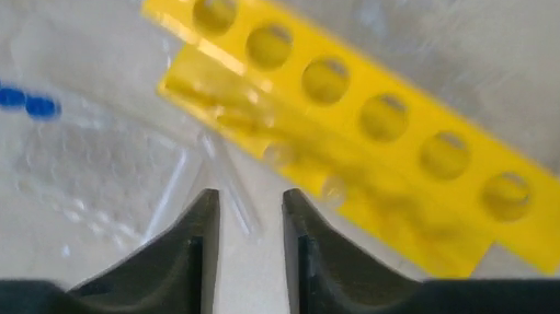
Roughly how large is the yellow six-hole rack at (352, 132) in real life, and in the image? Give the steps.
Physical size: about 22.6 cm
Edge pixels: (145, 2), (557, 266)
Size in the image = sqrt((557 - 145)^2 + (266 - 2)^2) = 489 px
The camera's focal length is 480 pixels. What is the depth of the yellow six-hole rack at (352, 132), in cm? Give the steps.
Depth = focal length * physical size / size in the image = 480 * 22.6 / 489 = 22.2 cm
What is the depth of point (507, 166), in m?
0.207
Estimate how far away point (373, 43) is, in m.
0.306
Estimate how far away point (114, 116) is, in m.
0.332
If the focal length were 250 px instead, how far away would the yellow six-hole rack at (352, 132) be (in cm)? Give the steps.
Depth = focal length * physical size / size in the image = 250 * 22.6 / 489 = 11.6 cm
